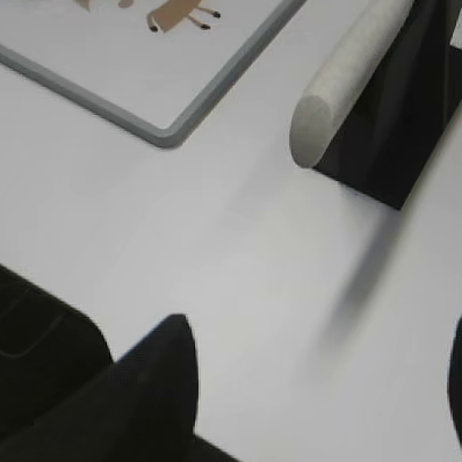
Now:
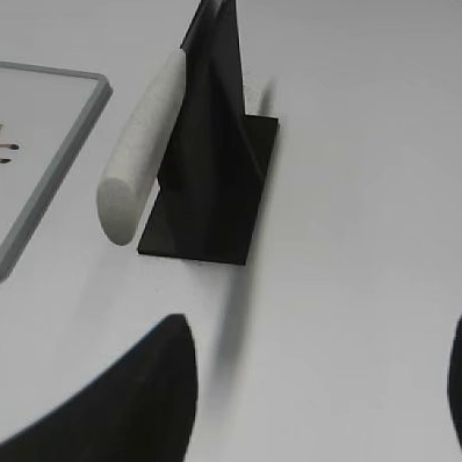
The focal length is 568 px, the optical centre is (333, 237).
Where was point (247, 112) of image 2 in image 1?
[453, 42]
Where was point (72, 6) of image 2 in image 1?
out of view
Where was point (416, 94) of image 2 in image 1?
out of view
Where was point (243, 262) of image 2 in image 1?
[398, 207]
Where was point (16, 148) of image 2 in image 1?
[218, 16]
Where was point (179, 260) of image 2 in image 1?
[337, 183]
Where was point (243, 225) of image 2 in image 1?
[411, 167]
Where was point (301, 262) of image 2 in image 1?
[458, 227]
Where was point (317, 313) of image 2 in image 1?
[458, 287]
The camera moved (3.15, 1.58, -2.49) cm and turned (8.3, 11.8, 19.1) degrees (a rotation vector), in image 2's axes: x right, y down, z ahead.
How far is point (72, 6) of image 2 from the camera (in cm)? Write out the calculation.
Match in image 1: out of view, so can't triangulate
Depth by eye ≈ 58.8 cm
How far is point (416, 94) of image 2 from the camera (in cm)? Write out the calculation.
Match in image 1: out of view, so can't triangulate
Depth by eye ≈ 54.1 cm
